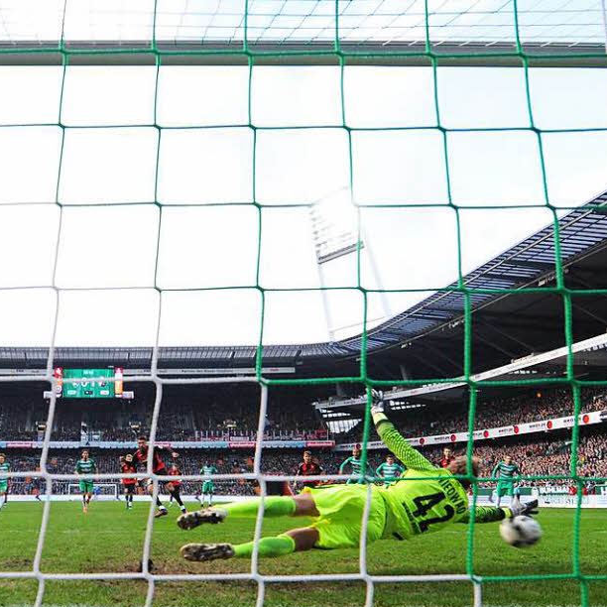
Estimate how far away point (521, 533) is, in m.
4.961
